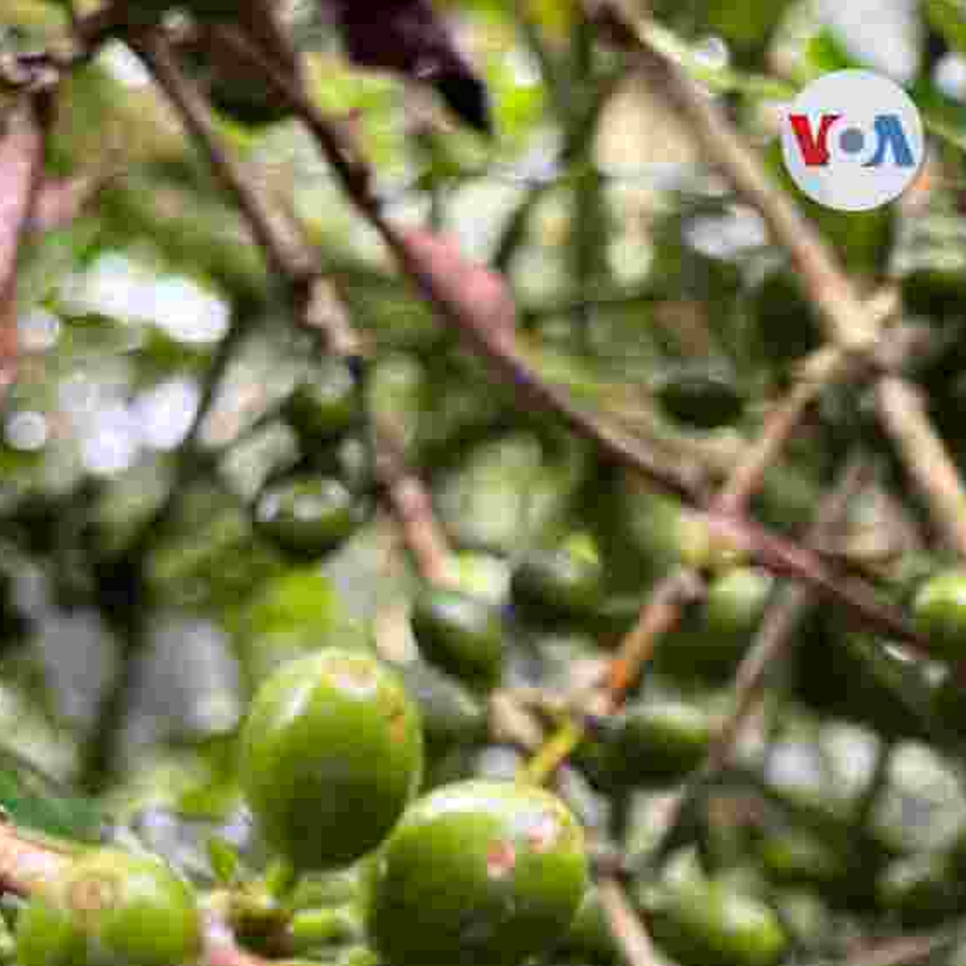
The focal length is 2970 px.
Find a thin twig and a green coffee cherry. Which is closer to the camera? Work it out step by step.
Thin twig: at (303, 287), depth ≈ 31.4 cm
Green coffee cherry: at (476, 883), depth ≈ 18.1 cm
Comparison: 18.1 < 31.4
Closer to the camera: green coffee cherry
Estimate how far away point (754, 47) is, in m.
0.359
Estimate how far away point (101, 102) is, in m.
0.392
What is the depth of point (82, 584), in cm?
36.9
